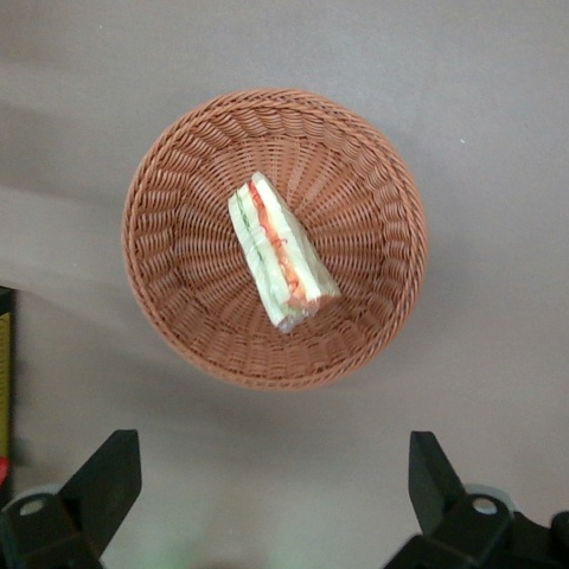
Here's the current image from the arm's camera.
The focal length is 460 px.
(1) The basket @ (167, 295) is how far from the sandwich @ (281, 255)?
Solution: 158 millimetres
(2) Give the depth of the basket relative to the camera.
Solution: 481 millimetres
(3) width of the basket?
Solution: 287 millimetres
(4) If I'm looking through this camera, how far away is the sandwich?
Solution: 391 millimetres
